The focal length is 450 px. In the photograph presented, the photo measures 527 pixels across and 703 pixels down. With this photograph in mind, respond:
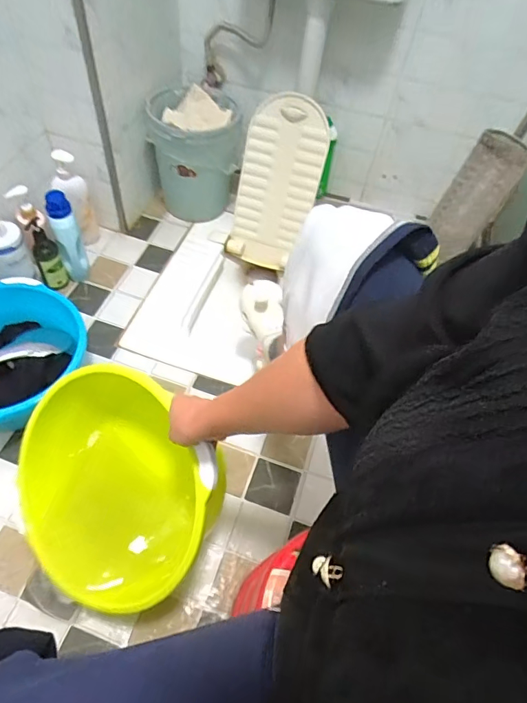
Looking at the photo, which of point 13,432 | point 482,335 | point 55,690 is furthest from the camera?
point 13,432

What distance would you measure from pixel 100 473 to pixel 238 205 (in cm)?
84.9

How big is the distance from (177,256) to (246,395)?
36.18 inches

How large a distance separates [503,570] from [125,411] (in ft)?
2.45

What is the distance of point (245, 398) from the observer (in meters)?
0.44

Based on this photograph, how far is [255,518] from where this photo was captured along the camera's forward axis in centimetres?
84.4

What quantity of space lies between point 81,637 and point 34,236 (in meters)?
0.85

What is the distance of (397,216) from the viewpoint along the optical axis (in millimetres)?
1537

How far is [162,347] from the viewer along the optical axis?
106.7 cm

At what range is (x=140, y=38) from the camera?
113.9 centimetres

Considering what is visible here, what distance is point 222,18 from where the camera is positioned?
4.077 feet

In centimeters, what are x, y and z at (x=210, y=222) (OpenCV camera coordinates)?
(-16.2, -38.3, 134.2)

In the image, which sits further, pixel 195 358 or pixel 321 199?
pixel 321 199

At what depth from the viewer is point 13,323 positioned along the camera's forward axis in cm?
98.3

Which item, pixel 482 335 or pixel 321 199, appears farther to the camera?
pixel 321 199

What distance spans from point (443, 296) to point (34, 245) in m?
1.03

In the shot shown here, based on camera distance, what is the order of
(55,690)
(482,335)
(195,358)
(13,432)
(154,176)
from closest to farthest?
(482,335) → (55,690) → (13,432) → (195,358) → (154,176)

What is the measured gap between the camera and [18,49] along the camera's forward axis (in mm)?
951

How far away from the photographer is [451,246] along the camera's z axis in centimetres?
116.2

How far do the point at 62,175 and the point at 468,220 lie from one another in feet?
3.28

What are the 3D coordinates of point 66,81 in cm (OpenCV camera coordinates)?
(-44.7, -60.9, 100.9)

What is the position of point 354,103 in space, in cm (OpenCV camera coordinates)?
(24.4, -67.1, 126.4)

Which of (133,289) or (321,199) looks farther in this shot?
(321,199)
